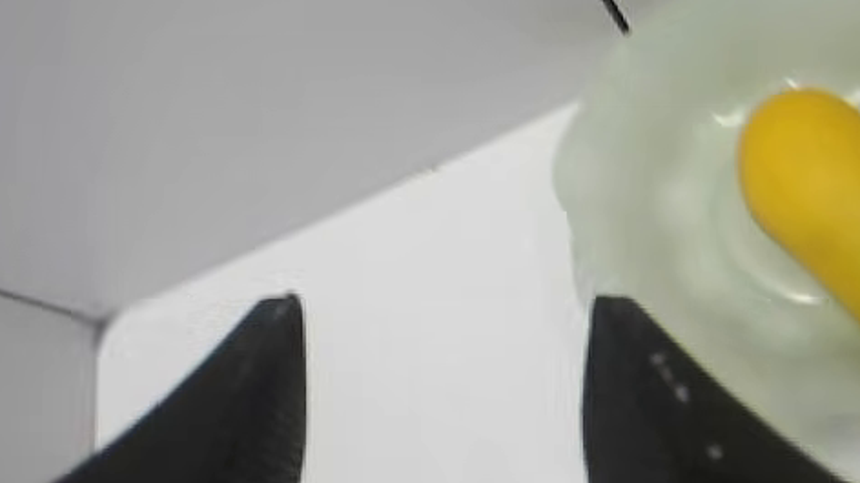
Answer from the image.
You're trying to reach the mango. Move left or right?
right
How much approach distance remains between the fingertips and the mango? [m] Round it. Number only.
0.23
